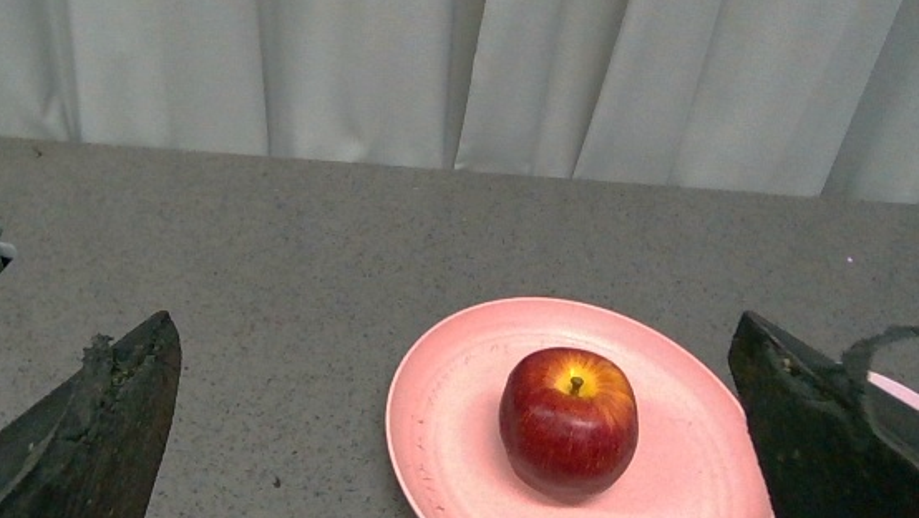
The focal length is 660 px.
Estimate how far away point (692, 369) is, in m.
0.448
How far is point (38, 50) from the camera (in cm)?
68.7
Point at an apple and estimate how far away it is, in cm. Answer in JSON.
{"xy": [566, 409], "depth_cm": 35.4}
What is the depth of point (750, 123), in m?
0.670
